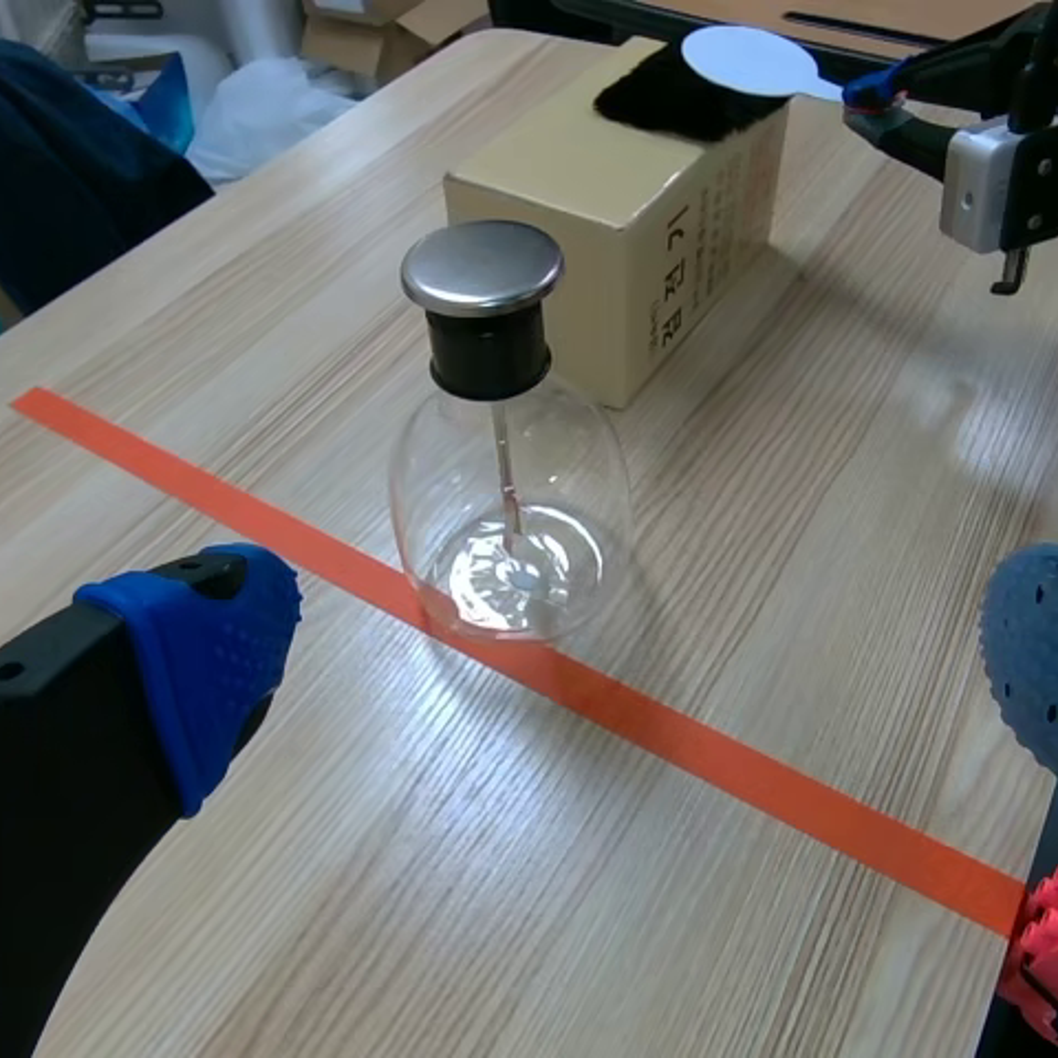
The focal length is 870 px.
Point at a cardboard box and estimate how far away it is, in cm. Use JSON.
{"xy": [657, 219], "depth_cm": 37.8}
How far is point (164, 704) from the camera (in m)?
0.088
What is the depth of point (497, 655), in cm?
35.2
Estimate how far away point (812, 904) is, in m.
0.287
